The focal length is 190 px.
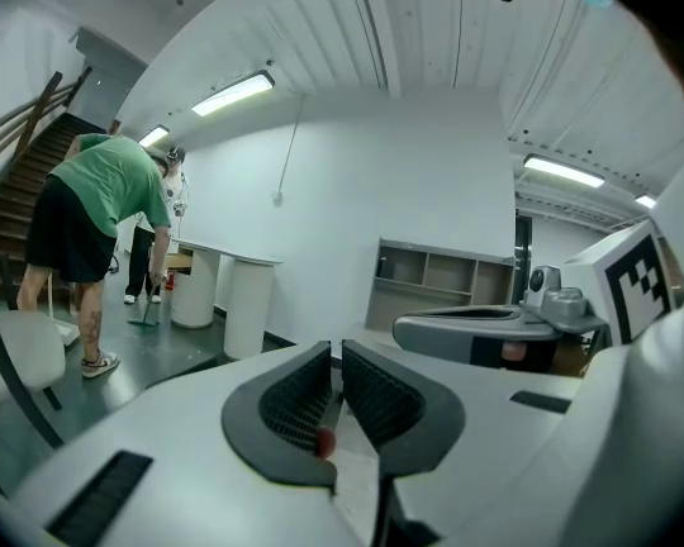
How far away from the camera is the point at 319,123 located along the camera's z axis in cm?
149.4

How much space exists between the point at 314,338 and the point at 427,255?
1.038 m

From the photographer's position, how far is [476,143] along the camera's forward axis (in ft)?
3.606

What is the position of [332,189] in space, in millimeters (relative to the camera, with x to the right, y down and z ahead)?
(-75, -682, 1451)

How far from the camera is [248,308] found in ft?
3.907

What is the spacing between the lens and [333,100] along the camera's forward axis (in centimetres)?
145.4

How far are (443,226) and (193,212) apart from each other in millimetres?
2823

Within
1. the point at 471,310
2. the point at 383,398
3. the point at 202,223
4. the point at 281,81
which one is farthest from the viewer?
the point at 202,223

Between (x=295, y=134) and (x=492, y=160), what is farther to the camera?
(x=295, y=134)

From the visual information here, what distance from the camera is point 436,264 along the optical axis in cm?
120.3

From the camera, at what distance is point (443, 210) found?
1.200 meters

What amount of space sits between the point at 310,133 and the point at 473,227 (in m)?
1.620

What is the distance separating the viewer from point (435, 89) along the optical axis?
1.166 metres

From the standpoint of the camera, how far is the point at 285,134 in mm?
1610

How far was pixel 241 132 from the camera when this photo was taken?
5.972 ft

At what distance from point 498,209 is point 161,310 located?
9.890 ft

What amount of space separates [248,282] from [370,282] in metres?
0.824

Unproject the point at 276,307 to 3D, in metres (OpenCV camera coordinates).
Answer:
(-0.560, 0.297, 1.604)

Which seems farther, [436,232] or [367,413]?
[436,232]

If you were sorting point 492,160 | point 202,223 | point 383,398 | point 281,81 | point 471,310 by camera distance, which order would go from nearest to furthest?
1. point 383,398
2. point 471,310
3. point 492,160
4. point 281,81
5. point 202,223

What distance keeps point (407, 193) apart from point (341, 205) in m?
0.508

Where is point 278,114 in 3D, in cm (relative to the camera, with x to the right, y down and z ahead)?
(-71.8, -177.5, 165.4)

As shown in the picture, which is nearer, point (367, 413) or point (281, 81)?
point (367, 413)
